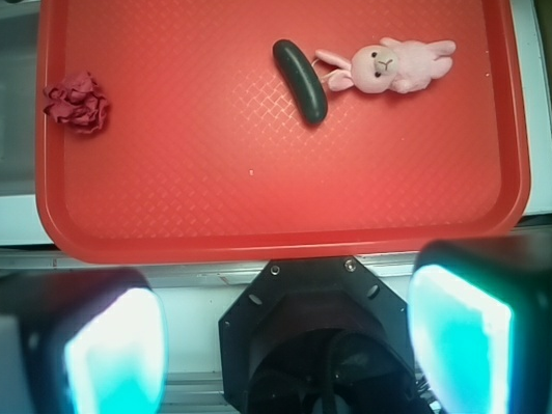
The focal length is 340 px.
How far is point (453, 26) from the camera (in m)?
0.302
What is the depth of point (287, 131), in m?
0.292
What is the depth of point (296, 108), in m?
0.293
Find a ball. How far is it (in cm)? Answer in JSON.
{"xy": [76, 103], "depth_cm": 27.5}
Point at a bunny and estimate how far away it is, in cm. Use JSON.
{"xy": [390, 66], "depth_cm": 26.2}
